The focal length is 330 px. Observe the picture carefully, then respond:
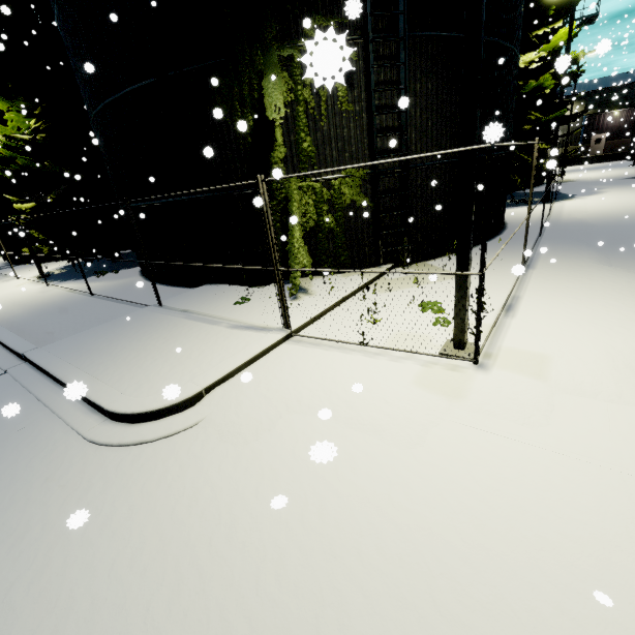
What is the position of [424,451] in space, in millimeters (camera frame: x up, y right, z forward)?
(-1557, 1241, 3868)

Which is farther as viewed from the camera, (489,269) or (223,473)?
(489,269)

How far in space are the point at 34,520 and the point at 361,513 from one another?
11.8ft

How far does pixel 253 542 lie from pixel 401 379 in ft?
9.64

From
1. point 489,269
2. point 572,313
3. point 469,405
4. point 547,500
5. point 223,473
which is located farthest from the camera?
point 489,269

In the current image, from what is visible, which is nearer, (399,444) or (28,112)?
(399,444)

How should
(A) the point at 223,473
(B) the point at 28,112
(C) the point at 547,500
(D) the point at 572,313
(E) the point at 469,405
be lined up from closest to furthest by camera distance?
(C) the point at 547,500, (A) the point at 223,473, (E) the point at 469,405, (D) the point at 572,313, (B) the point at 28,112

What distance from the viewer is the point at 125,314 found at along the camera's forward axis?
9837mm

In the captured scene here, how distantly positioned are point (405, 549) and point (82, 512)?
9.32 feet

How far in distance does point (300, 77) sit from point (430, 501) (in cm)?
950

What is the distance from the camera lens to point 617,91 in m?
41.9

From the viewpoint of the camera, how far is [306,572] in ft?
9.28

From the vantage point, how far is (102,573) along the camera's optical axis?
9.88 ft

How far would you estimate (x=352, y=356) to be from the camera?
5858mm

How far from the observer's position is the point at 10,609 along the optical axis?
2818 mm

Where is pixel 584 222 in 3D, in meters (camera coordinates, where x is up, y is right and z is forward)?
(3.79, 10.71, 13.45)

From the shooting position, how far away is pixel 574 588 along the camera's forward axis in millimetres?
2518

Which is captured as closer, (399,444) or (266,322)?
(399,444)

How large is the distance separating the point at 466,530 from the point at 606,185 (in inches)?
1180

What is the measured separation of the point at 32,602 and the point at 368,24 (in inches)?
444

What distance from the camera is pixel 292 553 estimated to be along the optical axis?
2.98 metres

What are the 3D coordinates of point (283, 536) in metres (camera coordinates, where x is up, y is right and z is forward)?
(-2.08, -0.32, 3.14)

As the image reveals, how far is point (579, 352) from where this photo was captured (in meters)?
5.12
